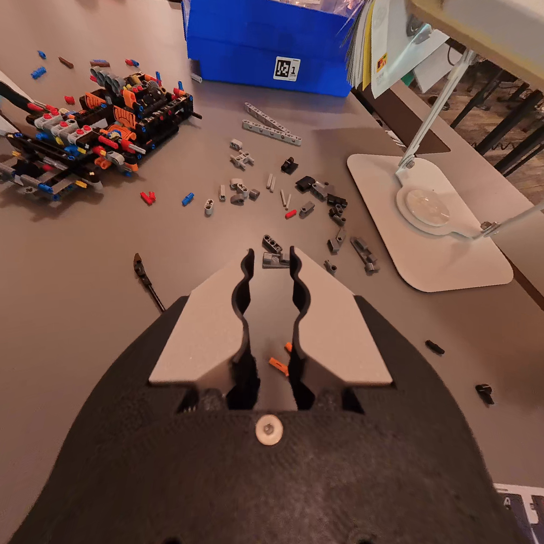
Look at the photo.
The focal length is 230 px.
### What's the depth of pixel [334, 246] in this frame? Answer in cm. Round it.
24 cm

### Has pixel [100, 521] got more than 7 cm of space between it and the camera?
no

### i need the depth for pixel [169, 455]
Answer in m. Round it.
0.05 m

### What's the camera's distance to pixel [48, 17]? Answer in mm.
367 mm

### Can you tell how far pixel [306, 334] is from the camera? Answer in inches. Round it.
3 in

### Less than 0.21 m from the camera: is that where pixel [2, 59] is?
no

